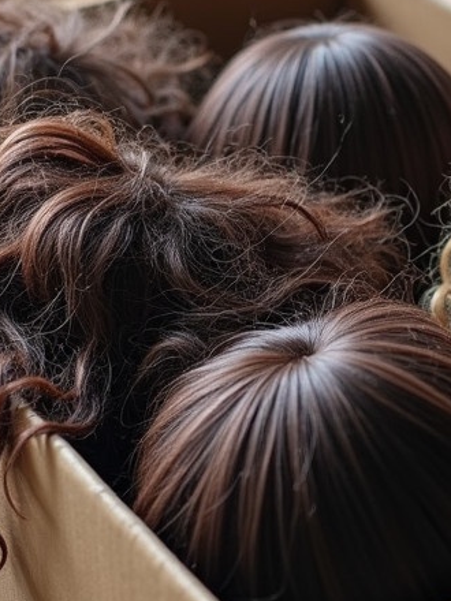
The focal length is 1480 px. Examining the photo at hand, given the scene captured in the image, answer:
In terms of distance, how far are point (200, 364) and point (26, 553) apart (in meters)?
0.09

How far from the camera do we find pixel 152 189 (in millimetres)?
608

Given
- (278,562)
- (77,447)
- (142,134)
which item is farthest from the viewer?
(142,134)

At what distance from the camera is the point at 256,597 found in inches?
18.6

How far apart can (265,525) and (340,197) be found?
25 centimetres

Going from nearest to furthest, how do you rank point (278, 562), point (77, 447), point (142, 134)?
point (278, 562)
point (77, 447)
point (142, 134)

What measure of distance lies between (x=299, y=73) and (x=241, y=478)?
1.11 ft

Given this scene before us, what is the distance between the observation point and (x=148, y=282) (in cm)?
59

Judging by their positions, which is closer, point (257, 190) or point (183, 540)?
point (183, 540)

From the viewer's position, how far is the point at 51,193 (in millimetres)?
611

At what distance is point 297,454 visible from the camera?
0.47m

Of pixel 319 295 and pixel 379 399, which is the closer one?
pixel 379 399

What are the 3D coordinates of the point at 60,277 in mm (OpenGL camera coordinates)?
(-64, 9, -580)

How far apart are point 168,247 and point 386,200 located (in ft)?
0.65

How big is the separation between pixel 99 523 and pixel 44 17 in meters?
0.41

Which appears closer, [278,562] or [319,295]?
[278,562]

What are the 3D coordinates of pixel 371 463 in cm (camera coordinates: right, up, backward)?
(5, -5, -47)

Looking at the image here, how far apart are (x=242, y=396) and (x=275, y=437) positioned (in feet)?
0.09

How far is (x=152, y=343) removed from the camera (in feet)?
1.94

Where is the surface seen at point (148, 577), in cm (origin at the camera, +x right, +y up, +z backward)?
(-2, -8, -44)

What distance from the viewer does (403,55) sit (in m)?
0.78

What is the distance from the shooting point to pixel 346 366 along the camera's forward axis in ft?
1.61

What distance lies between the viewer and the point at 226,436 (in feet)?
1.61
